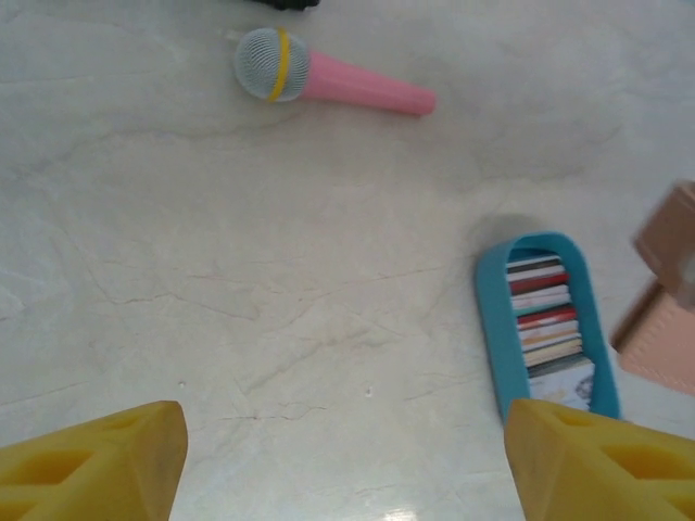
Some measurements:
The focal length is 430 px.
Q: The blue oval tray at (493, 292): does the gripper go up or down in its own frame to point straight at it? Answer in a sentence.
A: In gripper coordinates, pointing straight at the blue oval tray at (493, 292) requires the gripper to move down.
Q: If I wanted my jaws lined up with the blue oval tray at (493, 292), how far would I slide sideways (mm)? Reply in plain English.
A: 128mm right to line up with the blue oval tray at (493, 292).
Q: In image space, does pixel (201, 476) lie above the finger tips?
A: No.
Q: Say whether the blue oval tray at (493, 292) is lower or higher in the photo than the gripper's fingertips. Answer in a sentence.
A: The blue oval tray at (493, 292) is higher in the photo.
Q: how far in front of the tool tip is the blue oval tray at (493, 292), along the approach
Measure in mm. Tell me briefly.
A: 243mm.
